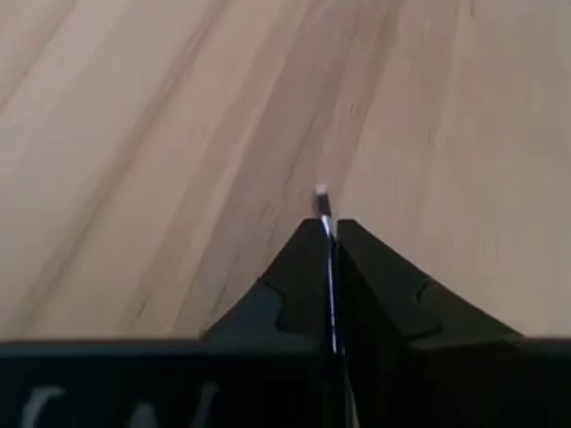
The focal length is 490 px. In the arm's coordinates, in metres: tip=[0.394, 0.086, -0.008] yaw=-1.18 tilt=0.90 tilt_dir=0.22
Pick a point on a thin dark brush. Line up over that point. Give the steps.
Thin dark brush: at (324, 205)
Spot straight below the gripper: (332, 246)
Offset right in the picture ≈ -0.002 m
Offset up in the picture ≈ 0.009 m
Picture right, in the arm's axes = (cos(yaw), sin(yaw)) = (cos(-1.18), sin(-1.18)) = (0.381, -0.925)
Picture up, in the arm's axes = (-sin(yaw), cos(yaw)) = (0.925, 0.381)
Move = offset right · picture right + offset up · picture up = -0.002 · (0.381, -0.925) + 0.009 · (0.925, 0.381) = (0.008, 0.005) m
New position = tip + move = (0.394, 0.086) + (0.008, 0.005) = (0.402, 0.091) m
Length of the move = √(0.008² + 0.005²) = 0.009 m
Lined up to begin with (within 0.02 m)? 0.009 < 0.02, so yes
